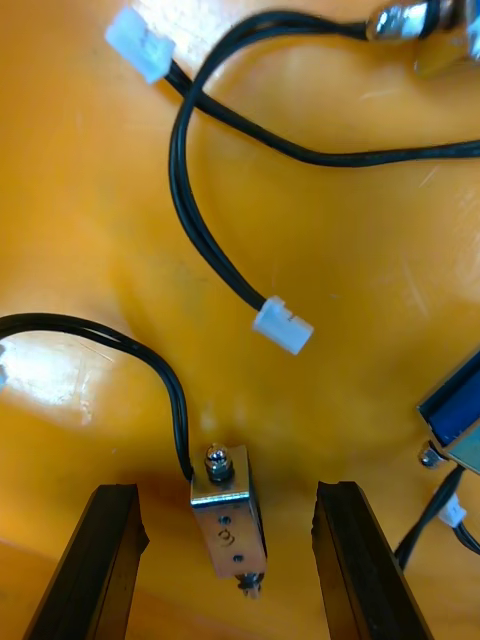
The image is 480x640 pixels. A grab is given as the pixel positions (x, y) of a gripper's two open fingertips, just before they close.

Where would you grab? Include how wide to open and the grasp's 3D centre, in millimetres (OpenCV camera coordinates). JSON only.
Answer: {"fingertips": [[161, 499], [302, 480]], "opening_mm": 37, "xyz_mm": [0, 46, 100]}

